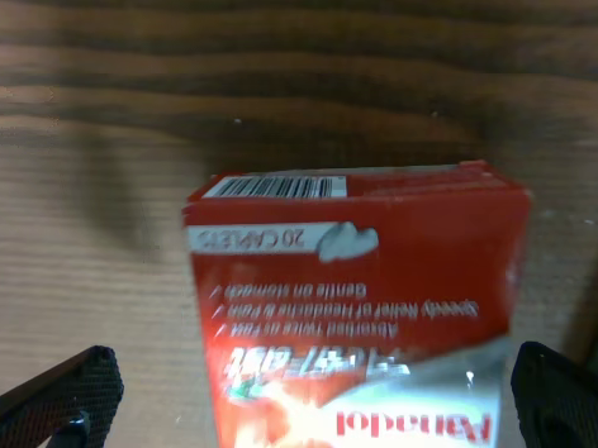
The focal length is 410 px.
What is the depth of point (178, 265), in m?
0.122
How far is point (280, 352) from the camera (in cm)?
9.4
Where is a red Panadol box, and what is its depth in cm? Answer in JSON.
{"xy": [357, 260], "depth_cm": 8.5}
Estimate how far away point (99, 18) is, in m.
0.100
